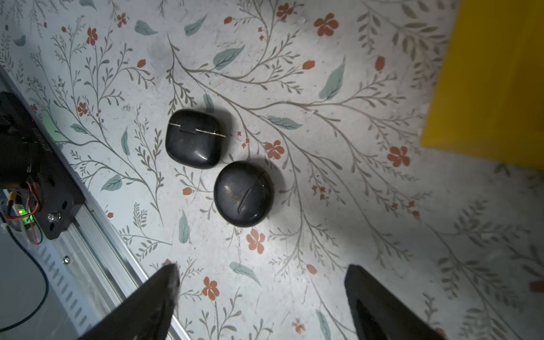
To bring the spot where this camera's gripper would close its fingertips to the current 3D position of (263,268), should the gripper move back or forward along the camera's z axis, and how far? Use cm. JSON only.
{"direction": "forward", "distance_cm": 6.9}

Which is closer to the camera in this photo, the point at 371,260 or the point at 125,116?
the point at 371,260

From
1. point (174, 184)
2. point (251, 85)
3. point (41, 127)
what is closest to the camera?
point (251, 85)

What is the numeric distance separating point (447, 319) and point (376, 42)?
0.185m

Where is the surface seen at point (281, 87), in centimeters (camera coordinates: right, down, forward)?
(1.5, -6.2, 16.0)

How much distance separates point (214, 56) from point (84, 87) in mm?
176

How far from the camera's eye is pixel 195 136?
155mm

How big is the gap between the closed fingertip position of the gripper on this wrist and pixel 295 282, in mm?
77

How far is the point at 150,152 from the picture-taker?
0.200 m

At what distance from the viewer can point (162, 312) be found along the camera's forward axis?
0.270ft

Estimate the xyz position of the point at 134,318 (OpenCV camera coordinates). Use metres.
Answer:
(-0.044, 0.048, 0.065)

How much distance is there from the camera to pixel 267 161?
6.45 inches

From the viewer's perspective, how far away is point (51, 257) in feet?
0.798

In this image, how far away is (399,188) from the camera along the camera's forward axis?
13.5 cm

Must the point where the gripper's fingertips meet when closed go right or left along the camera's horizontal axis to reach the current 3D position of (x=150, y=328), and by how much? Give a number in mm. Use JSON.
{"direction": "left", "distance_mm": 47}

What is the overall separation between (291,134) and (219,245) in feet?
0.375

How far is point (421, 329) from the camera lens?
0.058 metres

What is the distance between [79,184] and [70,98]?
0.100 meters

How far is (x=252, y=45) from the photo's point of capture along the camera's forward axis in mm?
167

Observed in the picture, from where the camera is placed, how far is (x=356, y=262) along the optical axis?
143mm

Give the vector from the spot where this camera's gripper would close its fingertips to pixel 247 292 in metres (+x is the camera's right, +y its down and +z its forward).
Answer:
(-0.015, 0.053, 0.074)

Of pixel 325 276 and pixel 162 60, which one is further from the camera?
pixel 162 60

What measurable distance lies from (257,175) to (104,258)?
0.212 m

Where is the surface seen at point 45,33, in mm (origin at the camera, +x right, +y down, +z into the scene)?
(-287, -164, 250)

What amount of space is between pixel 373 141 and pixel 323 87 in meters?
0.054

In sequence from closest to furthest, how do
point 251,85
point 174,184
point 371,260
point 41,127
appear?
1. point 371,260
2. point 251,85
3. point 174,184
4. point 41,127

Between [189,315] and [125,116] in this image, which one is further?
[125,116]
